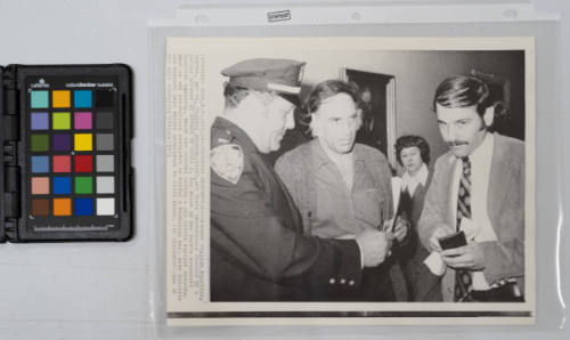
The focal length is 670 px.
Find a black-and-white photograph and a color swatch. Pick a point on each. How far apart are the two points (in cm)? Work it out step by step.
Black-and-white photograph: at (372, 179), depth ~ 46.1 cm
Color swatch: at (73, 153), depth ~ 46.0 cm
Offset across the image ~ 20.6 cm
Depth offset = 46.1 - 46.0 = 0.1 cm
Distance = sqrt(offset across the image**2 + depth offset**2) = sqrt(20.6**2 + 0.1**2) = 20.6 cm
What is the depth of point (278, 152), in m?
0.462
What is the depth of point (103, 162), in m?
0.461
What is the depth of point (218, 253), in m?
0.461
